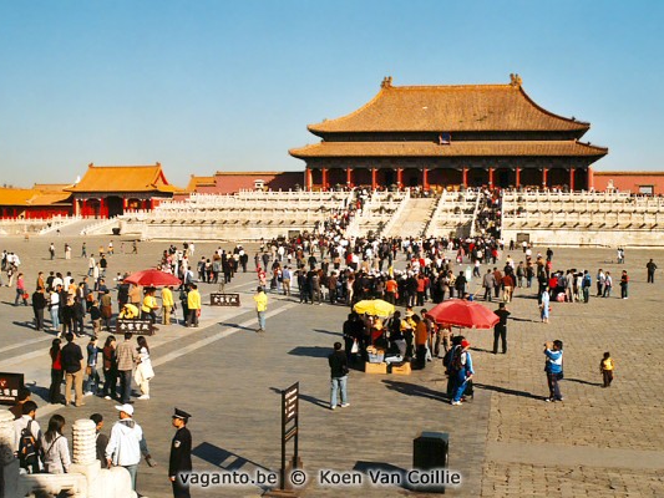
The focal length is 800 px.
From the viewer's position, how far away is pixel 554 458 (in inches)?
442

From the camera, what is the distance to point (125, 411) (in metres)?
9.61

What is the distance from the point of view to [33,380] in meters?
15.6

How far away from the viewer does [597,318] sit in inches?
974

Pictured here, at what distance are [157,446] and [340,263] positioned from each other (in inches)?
1131

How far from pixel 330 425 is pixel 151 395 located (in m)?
3.71

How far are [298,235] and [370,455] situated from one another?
40.2 m

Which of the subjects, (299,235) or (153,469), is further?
(299,235)

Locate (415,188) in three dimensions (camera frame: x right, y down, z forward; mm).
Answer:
(7220, -5228, 69240)

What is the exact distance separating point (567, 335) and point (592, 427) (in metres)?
9.05

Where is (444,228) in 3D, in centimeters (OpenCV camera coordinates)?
(784, -144, 5603)

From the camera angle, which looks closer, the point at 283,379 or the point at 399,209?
the point at 283,379

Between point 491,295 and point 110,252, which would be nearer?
point 491,295

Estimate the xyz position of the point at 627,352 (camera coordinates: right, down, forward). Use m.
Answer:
(6.97, 2.46, 18.98)

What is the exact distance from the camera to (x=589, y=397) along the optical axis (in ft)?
48.3

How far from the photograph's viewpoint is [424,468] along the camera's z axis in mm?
10284

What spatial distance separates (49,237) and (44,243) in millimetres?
8884

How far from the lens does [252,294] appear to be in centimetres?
3027

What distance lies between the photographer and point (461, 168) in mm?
77194

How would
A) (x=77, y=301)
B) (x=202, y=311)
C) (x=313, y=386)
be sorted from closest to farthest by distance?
1. (x=313, y=386)
2. (x=77, y=301)
3. (x=202, y=311)

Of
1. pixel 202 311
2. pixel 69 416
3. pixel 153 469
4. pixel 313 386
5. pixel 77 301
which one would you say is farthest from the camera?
pixel 202 311

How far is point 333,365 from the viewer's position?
44.6 feet

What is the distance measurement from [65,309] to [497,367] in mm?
10581
